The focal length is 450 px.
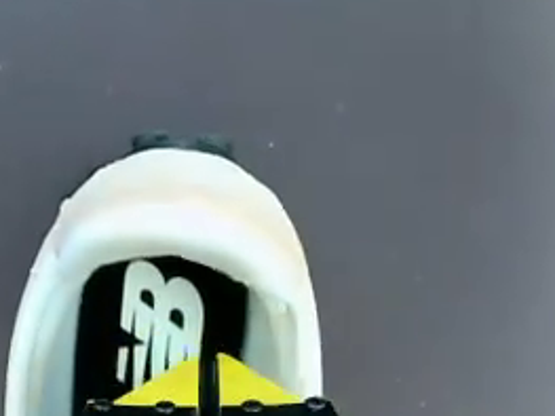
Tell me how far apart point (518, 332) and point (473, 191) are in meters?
0.092

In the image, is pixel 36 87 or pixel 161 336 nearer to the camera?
pixel 161 336

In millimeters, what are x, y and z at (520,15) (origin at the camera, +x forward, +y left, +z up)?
(269, -182, 134)

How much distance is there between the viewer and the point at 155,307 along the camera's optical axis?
5.45 inches

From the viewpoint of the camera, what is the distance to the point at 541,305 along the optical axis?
0.803 ft

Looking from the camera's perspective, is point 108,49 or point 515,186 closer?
point 108,49

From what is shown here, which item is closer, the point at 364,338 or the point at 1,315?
the point at 1,315

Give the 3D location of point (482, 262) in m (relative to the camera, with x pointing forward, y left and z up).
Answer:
(0.233, -0.117, -0.031)

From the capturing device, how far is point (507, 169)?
0.246m

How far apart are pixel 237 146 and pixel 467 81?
148mm

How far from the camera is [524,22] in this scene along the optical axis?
0.270m

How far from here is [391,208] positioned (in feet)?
0.723

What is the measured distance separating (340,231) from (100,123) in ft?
0.402

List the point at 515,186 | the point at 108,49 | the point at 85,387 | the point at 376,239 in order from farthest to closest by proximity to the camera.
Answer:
the point at 515,186 → the point at 376,239 → the point at 108,49 → the point at 85,387

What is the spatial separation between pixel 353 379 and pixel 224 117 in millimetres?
140

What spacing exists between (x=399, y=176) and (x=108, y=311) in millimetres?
155

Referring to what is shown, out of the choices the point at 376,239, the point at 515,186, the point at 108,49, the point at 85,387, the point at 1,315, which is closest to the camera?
the point at 85,387

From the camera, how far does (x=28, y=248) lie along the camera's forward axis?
17.3 centimetres

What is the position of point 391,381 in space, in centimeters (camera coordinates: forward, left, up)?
(21.2, -6.0, -8.8)

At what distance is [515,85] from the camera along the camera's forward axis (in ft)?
0.843

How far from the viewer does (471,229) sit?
233mm

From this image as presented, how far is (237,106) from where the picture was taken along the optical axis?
205mm

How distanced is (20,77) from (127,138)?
6.2 cm
